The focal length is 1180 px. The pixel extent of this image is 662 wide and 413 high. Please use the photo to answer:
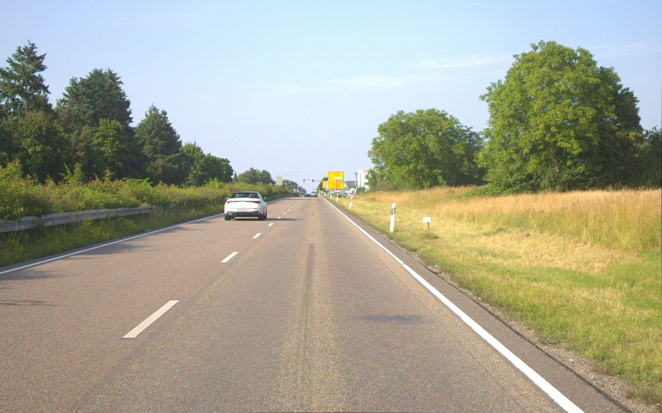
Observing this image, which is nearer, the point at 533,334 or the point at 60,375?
the point at 60,375

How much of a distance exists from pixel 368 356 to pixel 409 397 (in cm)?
212

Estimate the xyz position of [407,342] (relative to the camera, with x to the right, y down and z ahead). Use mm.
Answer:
(790, 1406, 11909)

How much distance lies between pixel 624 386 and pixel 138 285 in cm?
1008

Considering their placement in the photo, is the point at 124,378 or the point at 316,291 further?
the point at 316,291

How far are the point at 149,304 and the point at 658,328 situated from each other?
6.34 metres

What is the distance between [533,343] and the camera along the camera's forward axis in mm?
12166

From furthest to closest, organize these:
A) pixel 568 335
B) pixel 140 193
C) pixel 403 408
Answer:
1. pixel 140 193
2. pixel 568 335
3. pixel 403 408

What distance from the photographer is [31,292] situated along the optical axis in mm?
17091

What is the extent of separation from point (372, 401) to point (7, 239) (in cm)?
1806

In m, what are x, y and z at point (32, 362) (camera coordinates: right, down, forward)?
(-2.58, 1.39, 10.28)

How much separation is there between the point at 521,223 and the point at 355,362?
30.6 m

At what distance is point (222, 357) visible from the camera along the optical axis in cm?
1071

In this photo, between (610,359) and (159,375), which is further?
(610,359)

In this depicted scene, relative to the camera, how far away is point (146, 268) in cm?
2200

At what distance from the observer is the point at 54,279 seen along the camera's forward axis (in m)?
19.3

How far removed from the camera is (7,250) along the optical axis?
24312mm

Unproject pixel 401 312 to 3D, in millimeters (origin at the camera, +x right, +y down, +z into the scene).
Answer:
(913, 1372, 14812)

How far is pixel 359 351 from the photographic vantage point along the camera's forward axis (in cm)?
1115

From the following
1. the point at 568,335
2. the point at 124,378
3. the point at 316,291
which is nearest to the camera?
the point at 124,378

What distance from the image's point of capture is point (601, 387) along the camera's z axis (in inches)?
381

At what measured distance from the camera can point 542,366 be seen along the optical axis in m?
10.4

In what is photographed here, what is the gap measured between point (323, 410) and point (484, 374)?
2.14 m
